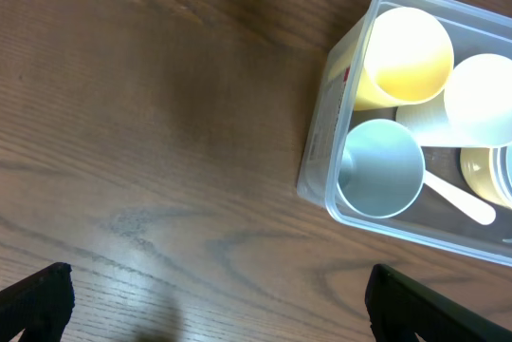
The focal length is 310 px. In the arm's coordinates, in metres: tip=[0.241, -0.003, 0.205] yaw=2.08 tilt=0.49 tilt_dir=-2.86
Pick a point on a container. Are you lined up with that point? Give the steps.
Container: at (433, 224)
Spot straight below the gripper: (188, 208)
Offset right in the image ≈ 0.269 m
Offset up in the image ≈ -0.019 m
Image right, in the arm's axes = (cos(yaw), sin(yaw)) = (cos(2.08), sin(2.08)) = (-0.487, 0.873)
Image up, in the arm's axes = (-sin(yaw), cos(yaw)) = (-0.873, -0.487)
Move = offset right * image right + offset up * image up = 0.269 * (-0.487, 0.873) + (-0.019) * (-0.873, -0.487) = (-0.114, 0.244) m
New position = tip + move = (0.241, -0.003) + (-0.114, 0.244) = (0.127, 0.241) m
Length of the move = sqrt((-0.114)^2 + 0.244^2) = 0.269 m
Lined up (within 0.02 m)? 0.269 >= 0.02, so no
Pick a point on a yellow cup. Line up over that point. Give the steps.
Yellow cup: at (408, 65)
Spot straight below the gripper: (188, 208)
Offset right in the image ≈ 0.186 m
Offset up in the image ≈ 0.130 m
Image right, in the arm's axes = (cos(yaw), sin(yaw)) = (cos(2.08), sin(2.08)) = (-0.487, 0.873)
Image up, in the arm's axes = (-sin(yaw), cos(yaw)) = (-0.873, -0.487)
Move = offset right * image right + offset up * image up = 0.186 * (-0.487, 0.873) + 0.130 * (-0.873, -0.487) = (-0.204, 0.099) m
New position = tip + move = (0.241, -0.003) + (-0.204, 0.099) = (0.037, 0.096) m
Length of the move = sqrt((-0.204)^2 + 0.099^2) = 0.227 m
Already lined up (within 0.02 m)? 0.227 >= 0.02, so no
